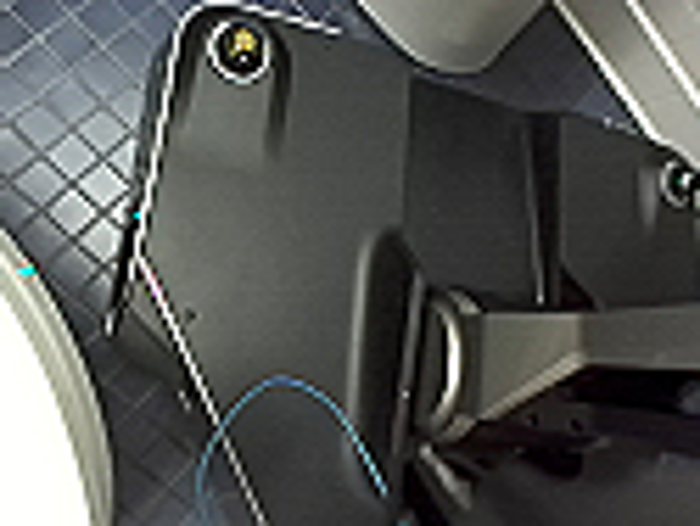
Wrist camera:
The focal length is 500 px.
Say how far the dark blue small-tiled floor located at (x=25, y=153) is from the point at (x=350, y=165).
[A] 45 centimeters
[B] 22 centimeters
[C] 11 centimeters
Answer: A
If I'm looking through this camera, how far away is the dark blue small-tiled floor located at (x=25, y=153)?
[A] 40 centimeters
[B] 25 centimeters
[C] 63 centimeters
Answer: C
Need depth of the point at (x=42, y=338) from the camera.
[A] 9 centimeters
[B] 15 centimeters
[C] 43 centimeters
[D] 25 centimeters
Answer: D
